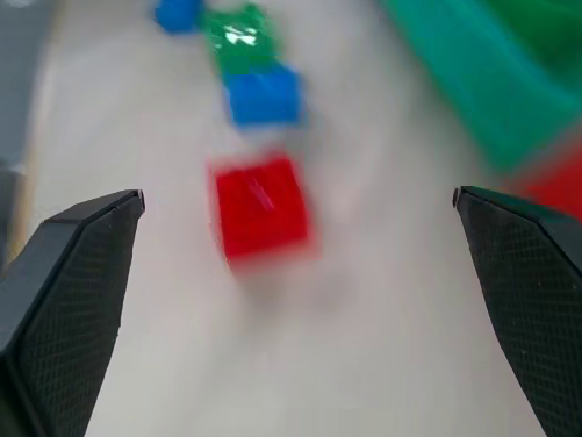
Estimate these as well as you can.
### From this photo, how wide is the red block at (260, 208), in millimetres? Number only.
30

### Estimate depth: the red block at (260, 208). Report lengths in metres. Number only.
0.157

